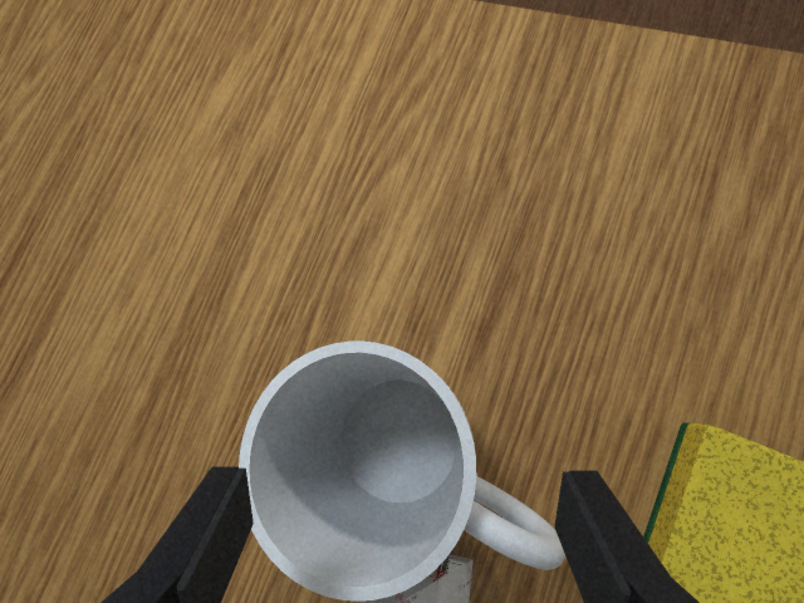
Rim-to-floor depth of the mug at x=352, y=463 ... 82 millimeters
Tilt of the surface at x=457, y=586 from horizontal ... 67°
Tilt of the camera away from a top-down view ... 16°
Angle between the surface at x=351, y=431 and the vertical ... 90°
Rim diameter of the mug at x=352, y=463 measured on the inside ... 73 millimeters
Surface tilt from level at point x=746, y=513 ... 0°
